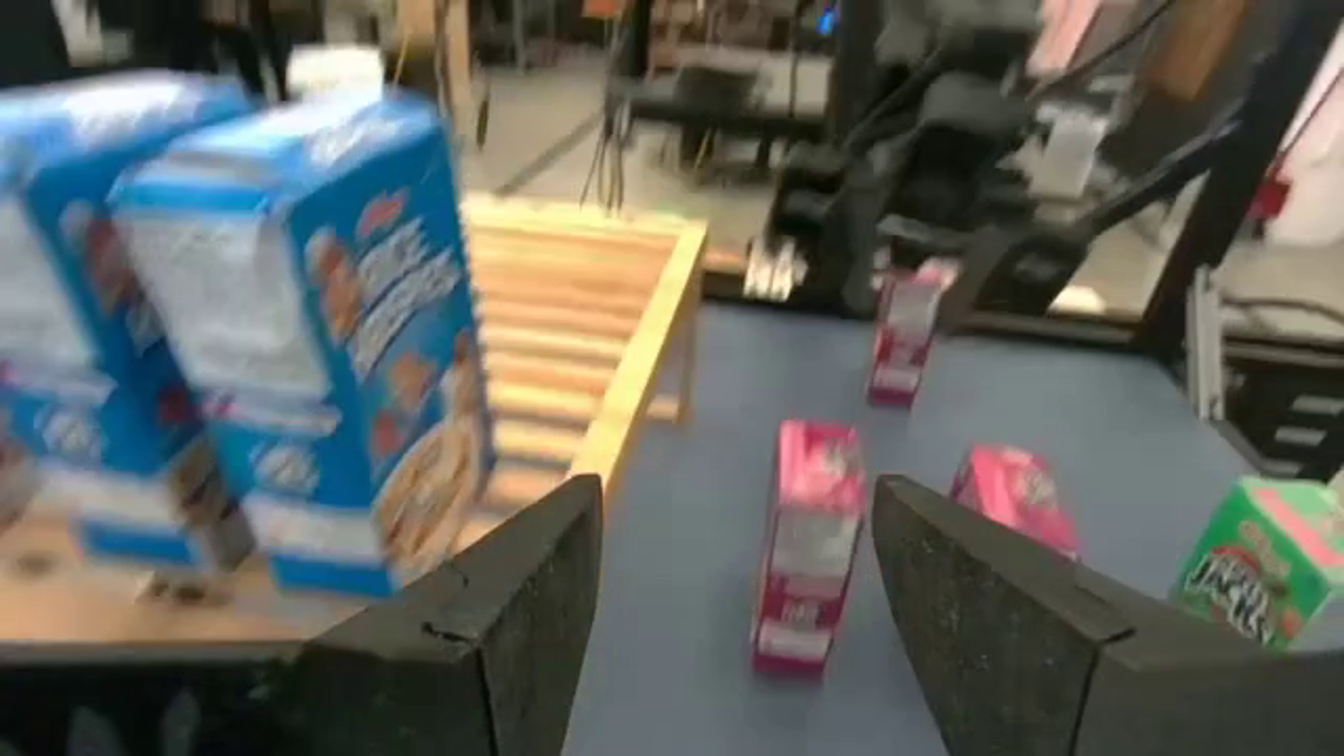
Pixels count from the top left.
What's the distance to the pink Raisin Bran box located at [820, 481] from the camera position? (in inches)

About 12.9 inches

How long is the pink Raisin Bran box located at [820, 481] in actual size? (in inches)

About 5.3 inches

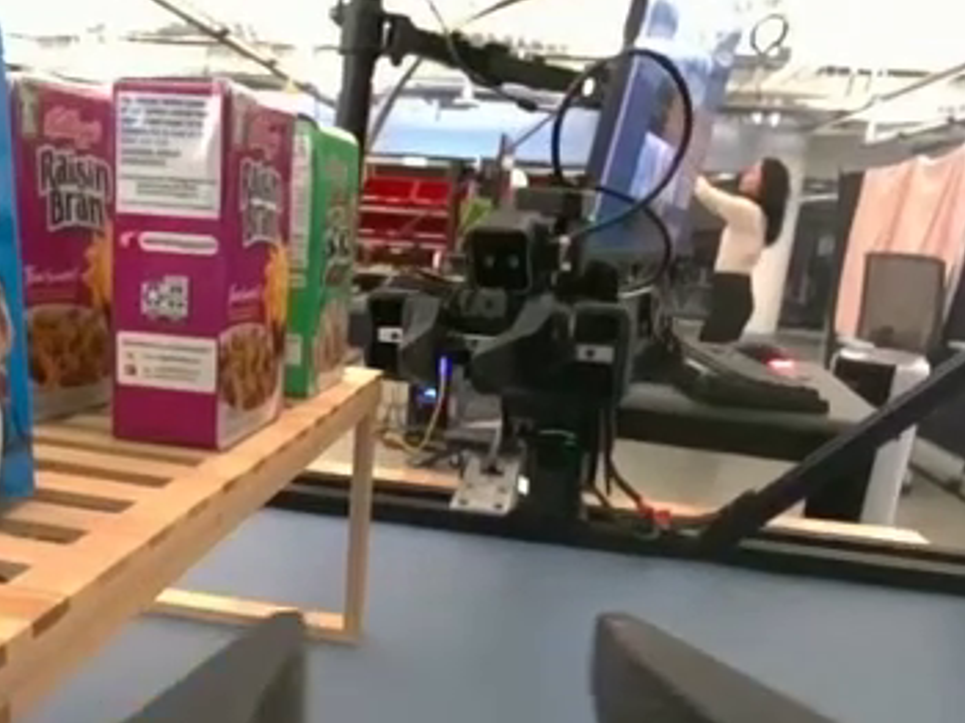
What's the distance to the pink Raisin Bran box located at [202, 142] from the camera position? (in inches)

About 11.1 inches

